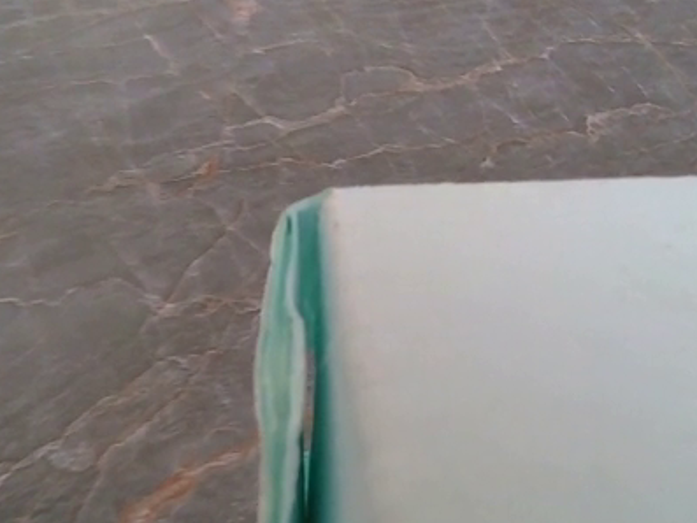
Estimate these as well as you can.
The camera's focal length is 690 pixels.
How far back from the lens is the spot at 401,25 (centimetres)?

Approx. 28.2 centimetres.

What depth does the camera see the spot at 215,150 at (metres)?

Approx. 0.227 metres.

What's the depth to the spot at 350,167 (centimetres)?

Approx. 23.3 centimetres.

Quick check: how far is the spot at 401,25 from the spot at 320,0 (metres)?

Approx. 0.033 metres.

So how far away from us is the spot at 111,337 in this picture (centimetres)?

Approx. 18.2 centimetres.

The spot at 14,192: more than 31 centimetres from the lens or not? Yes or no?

No.

